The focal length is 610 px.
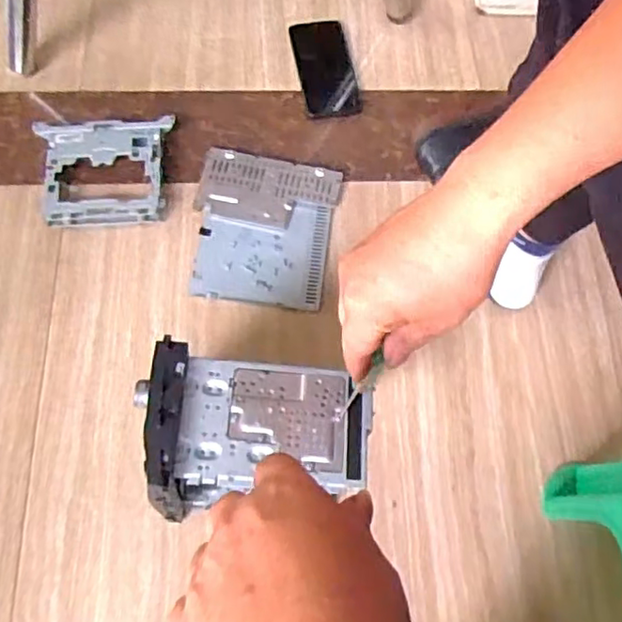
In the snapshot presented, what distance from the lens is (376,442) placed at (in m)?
0.660

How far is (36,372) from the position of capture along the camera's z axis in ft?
2.254

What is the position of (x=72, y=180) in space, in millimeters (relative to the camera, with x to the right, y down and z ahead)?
(-304, -166, 779)

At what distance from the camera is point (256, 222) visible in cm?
76.8

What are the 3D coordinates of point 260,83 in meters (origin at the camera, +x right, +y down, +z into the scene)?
(-0.070, -0.319, 0.855)

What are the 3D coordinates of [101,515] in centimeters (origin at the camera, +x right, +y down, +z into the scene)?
(-22.0, 21.4, 64.1)

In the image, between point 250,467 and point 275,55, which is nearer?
point 250,467

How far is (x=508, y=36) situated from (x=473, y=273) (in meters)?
0.751

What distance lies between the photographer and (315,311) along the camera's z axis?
2.372 feet

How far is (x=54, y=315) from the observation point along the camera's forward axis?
0.717 m

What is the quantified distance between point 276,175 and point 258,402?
0.383 m

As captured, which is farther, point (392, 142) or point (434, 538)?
point (392, 142)

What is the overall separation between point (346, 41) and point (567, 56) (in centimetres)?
66.0

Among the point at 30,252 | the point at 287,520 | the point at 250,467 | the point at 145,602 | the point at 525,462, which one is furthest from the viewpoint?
the point at 30,252

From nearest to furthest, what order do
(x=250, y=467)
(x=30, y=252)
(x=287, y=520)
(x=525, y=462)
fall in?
(x=287, y=520) < (x=250, y=467) < (x=525, y=462) < (x=30, y=252)

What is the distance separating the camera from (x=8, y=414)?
0.667m

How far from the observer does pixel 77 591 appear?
610mm

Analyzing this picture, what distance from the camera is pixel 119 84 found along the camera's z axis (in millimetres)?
874

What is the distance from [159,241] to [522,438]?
19.27 inches

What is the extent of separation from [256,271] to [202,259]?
69 mm

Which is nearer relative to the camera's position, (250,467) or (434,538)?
(250,467)

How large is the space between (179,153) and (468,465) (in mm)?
528

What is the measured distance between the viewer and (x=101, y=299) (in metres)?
0.729
